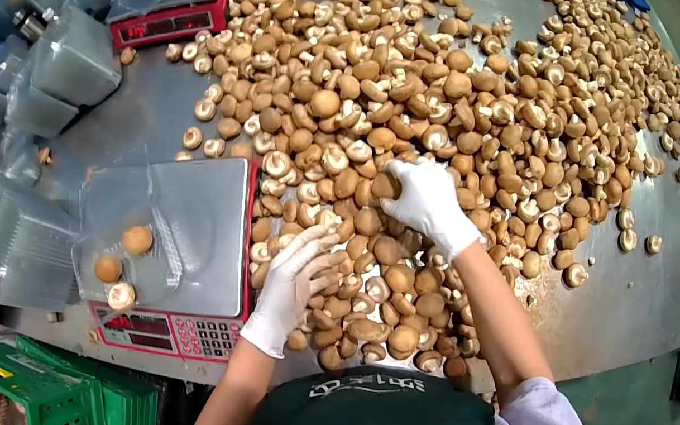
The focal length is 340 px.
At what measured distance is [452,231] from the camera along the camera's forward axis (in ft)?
1.247

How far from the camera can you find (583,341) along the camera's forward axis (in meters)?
0.463

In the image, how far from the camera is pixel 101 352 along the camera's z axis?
19.78 inches

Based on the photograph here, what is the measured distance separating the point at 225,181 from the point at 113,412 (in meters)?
0.535

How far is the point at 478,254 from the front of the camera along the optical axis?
37.5 cm

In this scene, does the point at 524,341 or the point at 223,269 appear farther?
the point at 223,269

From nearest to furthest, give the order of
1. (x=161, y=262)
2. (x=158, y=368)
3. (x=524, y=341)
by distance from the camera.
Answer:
(x=524, y=341) → (x=161, y=262) → (x=158, y=368)

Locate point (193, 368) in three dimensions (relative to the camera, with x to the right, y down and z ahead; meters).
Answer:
(-0.242, 0.260, 0.492)

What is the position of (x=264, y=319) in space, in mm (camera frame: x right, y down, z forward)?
(-80, 116, 351)

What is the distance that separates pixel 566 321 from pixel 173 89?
2.852 ft

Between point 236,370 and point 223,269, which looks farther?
point 223,269

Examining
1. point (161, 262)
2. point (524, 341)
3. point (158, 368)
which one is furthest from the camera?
point (158, 368)

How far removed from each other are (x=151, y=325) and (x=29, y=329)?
439 mm

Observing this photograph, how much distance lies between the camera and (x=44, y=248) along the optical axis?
14.90 inches

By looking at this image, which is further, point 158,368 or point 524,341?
point 158,368

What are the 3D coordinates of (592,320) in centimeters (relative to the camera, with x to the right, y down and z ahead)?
(45.9, 18.5, 47.1)

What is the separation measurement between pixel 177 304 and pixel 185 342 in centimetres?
8.8

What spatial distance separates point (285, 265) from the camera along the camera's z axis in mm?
367

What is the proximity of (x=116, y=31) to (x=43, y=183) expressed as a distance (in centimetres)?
40.0

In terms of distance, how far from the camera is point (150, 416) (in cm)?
59.4

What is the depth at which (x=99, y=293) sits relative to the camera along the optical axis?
0.421m

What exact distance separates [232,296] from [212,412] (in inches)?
6.02

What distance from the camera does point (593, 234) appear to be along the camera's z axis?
510 mm
